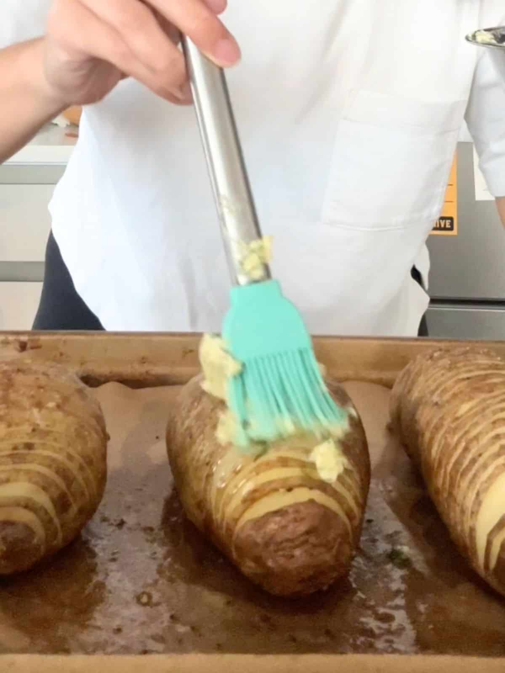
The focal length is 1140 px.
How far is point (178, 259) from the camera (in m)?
0.670
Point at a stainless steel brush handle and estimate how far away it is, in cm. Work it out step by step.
Position in the image: (224, 159)
Edge pixels: (188, 38), (248, 282)
Span in the image = √((248 − 188)² + (282 − 38)²) = 251 px
True span ≈ 9.8 cm
Depth = focal length × true span ÷ span in the image = 1140 × 9.8 ÷ 251 = 44.5 cm
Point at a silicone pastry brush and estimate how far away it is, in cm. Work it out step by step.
Position in the image: (256, 302)
Edge pixels: (189, 40), (290, 433)
Span in the image = √((290 − 189)² + (433 − 40)²) = 406 px
True span ≈ 15.8 cm
Depth = focal length × true span ÷ span in the image = 1140 × 15.8 ÷ 406 = 44.4 cm
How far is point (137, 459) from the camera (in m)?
0.572
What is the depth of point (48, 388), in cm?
51.1
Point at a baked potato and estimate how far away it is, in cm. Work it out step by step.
Position in the image: (271, 496)
Edge pixels: (168, 425), (354, 550)
Span in the image = √((354 − 168)² + (550 − 425)²) = 224 px
True span ≈ 9.2 cm
Depth = focal length × true span ÷ span in the image = 1140 × 9.2 ÷ 224 = 46.8 cm
